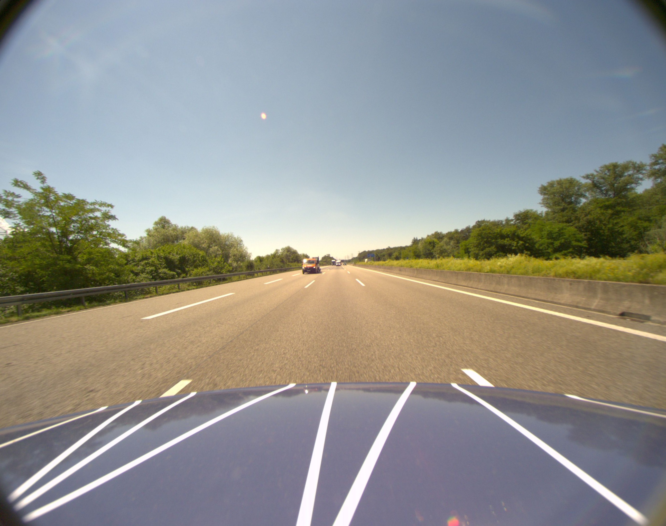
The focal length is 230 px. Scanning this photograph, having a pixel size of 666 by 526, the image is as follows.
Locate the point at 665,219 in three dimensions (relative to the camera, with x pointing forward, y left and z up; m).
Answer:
(44.81, -63.52, 8.75)

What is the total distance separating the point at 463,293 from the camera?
11.2m

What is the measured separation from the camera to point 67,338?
580 centimetres

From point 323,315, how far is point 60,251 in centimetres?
1444

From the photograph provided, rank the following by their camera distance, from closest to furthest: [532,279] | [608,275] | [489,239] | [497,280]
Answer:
[608,275], [532,279], [497,280], [489,239]

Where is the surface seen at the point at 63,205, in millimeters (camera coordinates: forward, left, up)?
(12392, 14358, 3168)

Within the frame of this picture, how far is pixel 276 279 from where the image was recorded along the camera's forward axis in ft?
84.8

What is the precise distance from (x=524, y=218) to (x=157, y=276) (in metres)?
97.1

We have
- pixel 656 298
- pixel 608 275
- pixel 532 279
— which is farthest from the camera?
pixel 532 279

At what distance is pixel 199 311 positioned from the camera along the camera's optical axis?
868cm

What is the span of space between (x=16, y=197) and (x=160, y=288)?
787cm

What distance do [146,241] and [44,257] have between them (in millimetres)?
38718

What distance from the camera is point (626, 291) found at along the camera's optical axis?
18.9 ft

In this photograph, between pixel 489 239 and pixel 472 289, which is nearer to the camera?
pixel 472 289

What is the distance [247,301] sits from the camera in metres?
10.7

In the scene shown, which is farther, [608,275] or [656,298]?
[608,275]

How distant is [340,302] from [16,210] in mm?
15405

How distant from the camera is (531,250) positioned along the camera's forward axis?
50221mm

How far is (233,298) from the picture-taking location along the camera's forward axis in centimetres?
1179

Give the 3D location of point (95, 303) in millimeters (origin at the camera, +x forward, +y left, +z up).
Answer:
(11894, 12148, -1941)

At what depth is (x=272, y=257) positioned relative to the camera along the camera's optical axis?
5442 centimetres

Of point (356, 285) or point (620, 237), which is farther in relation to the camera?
point (620, 237)

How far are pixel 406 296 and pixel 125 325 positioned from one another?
10.3 m
